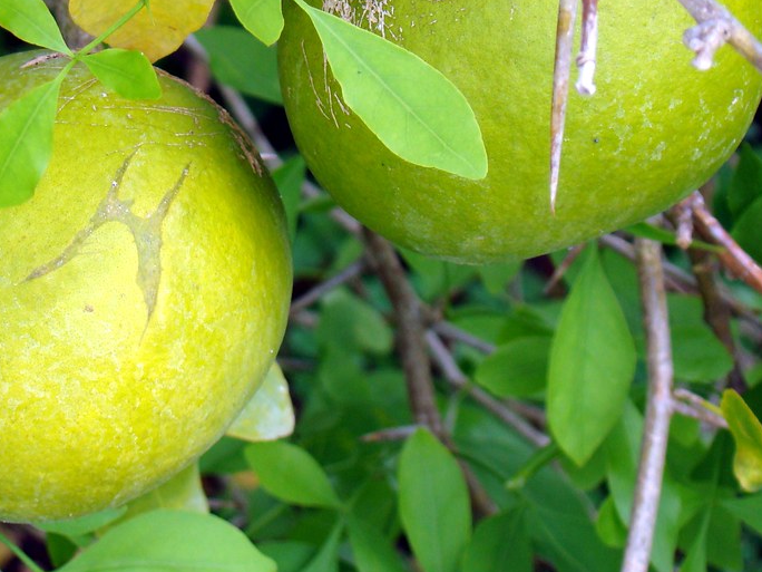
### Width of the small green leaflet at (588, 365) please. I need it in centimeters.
About 1.9 cm, judging by the image.

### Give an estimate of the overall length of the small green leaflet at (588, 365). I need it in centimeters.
Somewhere around 4.7 cm.

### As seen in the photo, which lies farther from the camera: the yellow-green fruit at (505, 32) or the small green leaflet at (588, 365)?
I think the small green leaflet.

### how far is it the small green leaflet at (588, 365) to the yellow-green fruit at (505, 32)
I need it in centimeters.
11.5 cm or so.

